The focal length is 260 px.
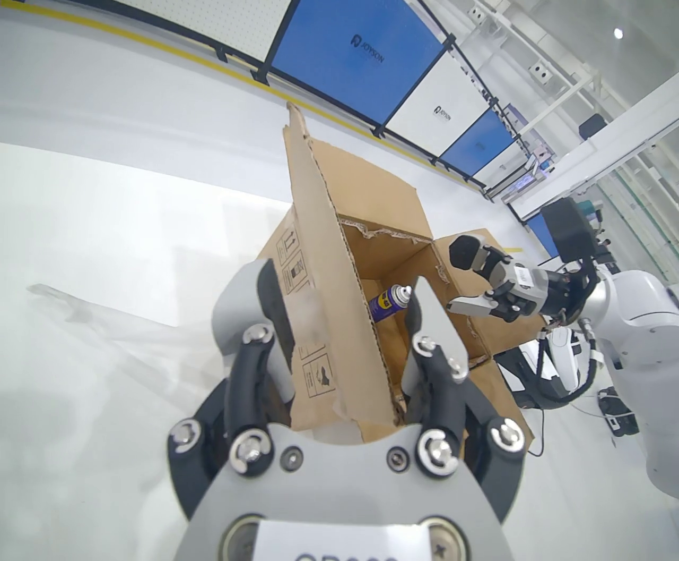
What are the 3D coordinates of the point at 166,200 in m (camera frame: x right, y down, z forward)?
(-0.271, -0.121, 0.370)

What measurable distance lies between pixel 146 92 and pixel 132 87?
59 mm

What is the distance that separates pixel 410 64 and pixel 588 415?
4309 mm

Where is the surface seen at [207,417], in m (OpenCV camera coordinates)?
(-0.040, 0.039, 0.070)

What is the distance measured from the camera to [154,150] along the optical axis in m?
1.097

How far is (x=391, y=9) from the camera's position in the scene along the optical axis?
1843 mm

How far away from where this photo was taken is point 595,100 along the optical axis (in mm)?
4128

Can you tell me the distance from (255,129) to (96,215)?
5.375 feet

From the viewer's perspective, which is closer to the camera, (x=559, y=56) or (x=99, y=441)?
(x=99, y=441)

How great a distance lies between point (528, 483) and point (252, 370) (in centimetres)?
228.4

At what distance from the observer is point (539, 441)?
184.3 centimetres

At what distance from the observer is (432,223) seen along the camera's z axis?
2.702 m

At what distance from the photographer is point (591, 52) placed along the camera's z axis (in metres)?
3.839

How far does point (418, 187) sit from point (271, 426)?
3.277 metres

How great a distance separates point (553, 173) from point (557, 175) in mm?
86

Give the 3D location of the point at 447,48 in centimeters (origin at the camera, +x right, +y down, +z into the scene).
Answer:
(95.9, -222.2, 229.1)

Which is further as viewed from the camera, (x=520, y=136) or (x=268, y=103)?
(x=520, y=136)

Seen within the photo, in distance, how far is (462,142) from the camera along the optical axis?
3675mm

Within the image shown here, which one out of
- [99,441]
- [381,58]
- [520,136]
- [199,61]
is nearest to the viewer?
[99,441]

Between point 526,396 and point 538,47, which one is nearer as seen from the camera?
point 526,396

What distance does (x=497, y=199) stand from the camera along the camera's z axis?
523.4 centimetres

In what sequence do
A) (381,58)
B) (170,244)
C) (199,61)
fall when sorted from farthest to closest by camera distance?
(381,58) → (199,61) → (170,244)

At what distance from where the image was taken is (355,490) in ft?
0.171
